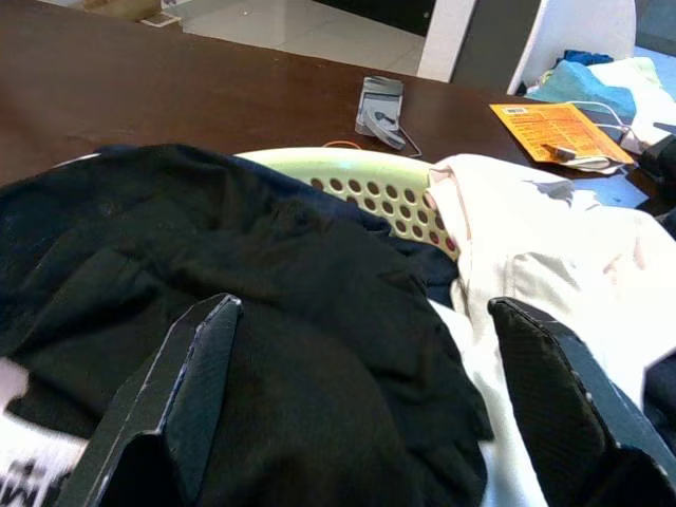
Q: How far from the pale green basket near [364, 180] is pixel [79, 108], in centimetres? Roughly is fine.
A: 39
Q: Say which is nearer to the lens: pixel [67, 363] or pixel [223, 164].
A: pixel [67, 363]
Q: Distance from camera: which is greater, pixel [51, 467] or pixel [252, 458]?
A: pixel [51, 467]
